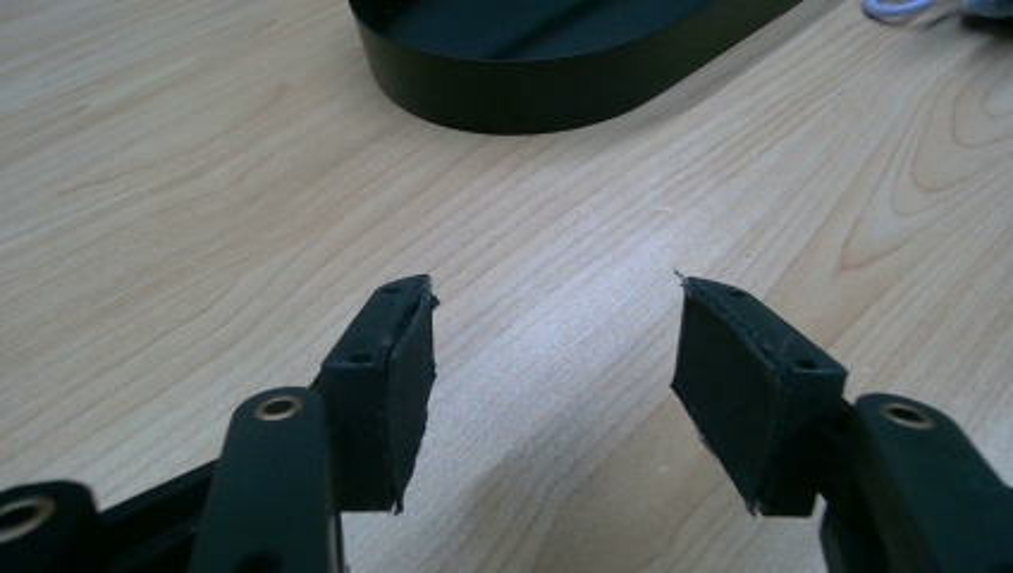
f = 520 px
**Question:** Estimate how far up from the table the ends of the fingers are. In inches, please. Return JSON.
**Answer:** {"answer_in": 1.2}

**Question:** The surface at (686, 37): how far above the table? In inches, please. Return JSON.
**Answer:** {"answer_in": 0.7}

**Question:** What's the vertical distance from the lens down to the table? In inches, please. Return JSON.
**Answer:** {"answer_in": 5.0}

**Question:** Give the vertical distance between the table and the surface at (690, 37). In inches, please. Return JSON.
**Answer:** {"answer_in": 0.7}

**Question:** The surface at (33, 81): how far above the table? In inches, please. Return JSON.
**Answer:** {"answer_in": 0.0}

